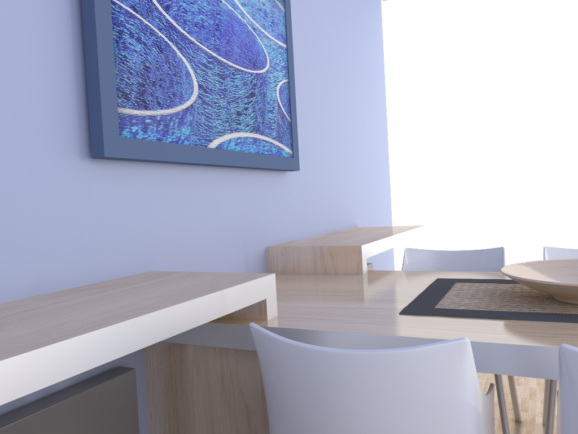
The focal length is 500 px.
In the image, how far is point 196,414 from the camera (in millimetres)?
1507

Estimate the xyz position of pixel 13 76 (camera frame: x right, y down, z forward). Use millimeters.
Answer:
(-676, -346, 1230)

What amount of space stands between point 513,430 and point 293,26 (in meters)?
2.21

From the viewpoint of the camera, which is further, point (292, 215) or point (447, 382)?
point (292, 215)

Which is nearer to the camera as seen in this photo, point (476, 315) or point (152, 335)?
point (152, 335)

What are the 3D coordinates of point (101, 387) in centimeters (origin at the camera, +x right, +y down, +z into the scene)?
(-50, 46, 134)

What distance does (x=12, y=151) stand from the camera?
1219 mm

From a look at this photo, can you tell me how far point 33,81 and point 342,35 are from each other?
245cm

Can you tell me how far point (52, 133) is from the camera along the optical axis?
1.32 meters

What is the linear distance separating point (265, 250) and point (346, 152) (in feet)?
4.17

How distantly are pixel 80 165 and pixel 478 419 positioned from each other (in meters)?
1.17

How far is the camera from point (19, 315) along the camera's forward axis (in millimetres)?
1026

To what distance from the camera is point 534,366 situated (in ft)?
3.37

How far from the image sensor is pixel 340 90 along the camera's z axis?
3.26 metres

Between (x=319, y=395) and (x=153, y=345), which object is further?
(x=153, y=345)

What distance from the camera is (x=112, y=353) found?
2.90 feet

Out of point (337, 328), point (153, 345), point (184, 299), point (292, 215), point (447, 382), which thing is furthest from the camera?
point (292, 215)

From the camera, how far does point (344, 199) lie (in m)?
3.26

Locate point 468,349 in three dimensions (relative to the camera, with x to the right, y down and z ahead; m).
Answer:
(0.31, 0.23, 0.86)

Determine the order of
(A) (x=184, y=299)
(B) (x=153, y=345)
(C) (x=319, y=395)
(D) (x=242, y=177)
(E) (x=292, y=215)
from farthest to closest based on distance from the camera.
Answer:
1. (E) (x=292, y=215)
2. (D) (x=242, y=177)
3. (B) (x=153, y=345)
4. (A) (x=184, y=299)
5. (C) (x=319, y=395)

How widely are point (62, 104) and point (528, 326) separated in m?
1.31

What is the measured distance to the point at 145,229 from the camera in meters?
1.62

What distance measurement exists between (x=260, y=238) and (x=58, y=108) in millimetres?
1120
